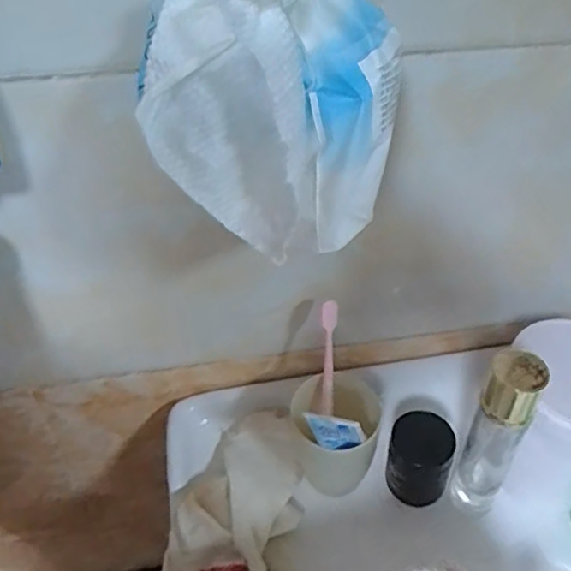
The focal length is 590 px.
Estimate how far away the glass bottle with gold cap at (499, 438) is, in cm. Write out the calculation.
Edge pixels: (526, 350), (472, 512)
Actual size ≈ 13.9 cm
Size in pixels = √((526 − 472)² + (512 − 350)²) = 171 px
Distance from the camera = focal length × actual size ÷ size in pixels = 590 × 13.9 ÷ 171 = 48.0 cm
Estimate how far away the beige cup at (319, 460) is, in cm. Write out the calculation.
Edge pixels: (336, 372), (336, 497)
Actual size ≈ 11.5 cm
Size in pixels = 497 − 372 = 125 px
Distance from the camera = focal length × actual size ÷ size in pixels = 590 × 11.5 ÷ 125 = 54.3 cm
